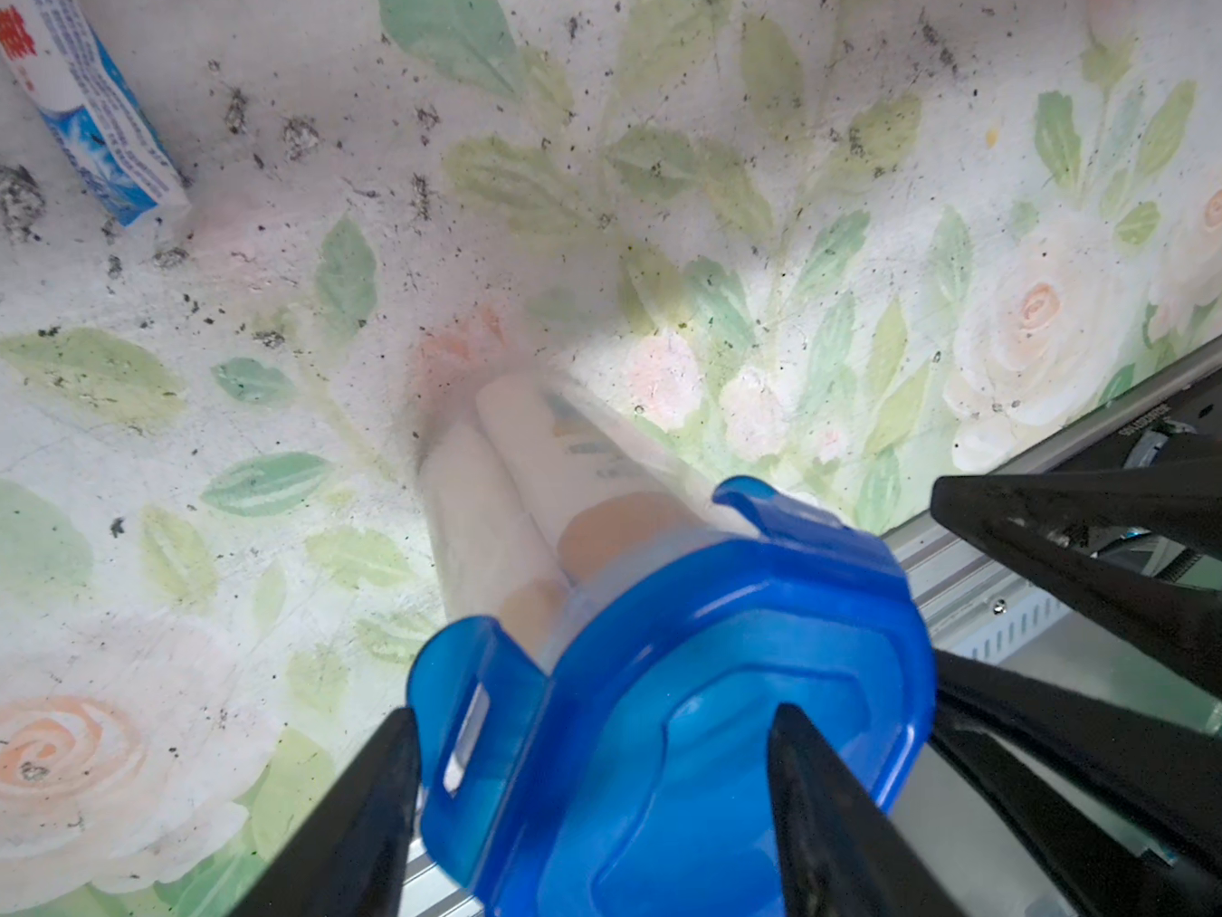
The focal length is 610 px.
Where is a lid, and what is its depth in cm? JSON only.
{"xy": [593, 769], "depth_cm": 9.0}
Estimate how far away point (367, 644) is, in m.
0.226
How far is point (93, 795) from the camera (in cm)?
20.2
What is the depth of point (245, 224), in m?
0.177
